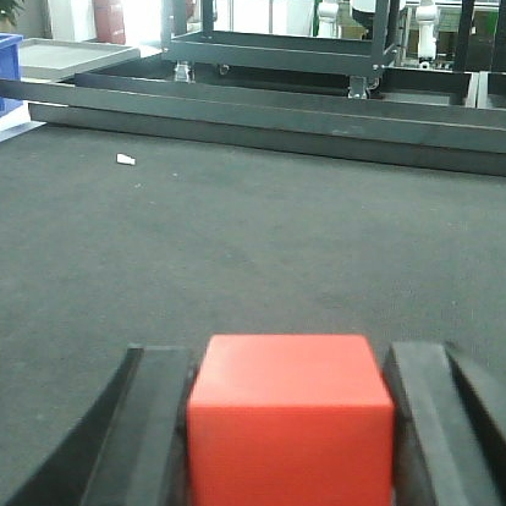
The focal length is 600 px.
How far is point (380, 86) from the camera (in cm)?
194.6
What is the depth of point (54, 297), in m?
0.647
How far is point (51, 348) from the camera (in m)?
0.566
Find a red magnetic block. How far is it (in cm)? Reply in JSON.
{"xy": [290, 411], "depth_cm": 9.6}
